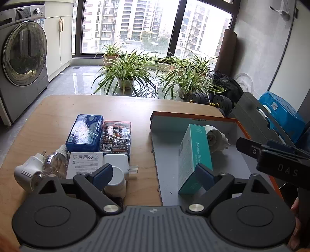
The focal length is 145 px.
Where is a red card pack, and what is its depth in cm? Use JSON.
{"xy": [116, 138], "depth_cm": 26.2}
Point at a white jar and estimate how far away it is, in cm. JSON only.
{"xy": [115, 183], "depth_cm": 16.1}
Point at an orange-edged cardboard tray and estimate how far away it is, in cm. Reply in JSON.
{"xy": [193, 118], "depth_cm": 31.0}
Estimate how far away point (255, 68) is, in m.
1.058
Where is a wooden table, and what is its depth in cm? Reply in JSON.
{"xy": [87, 106], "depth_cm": 34.7}
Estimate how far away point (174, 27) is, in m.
1.362
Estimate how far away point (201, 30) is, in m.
1.386
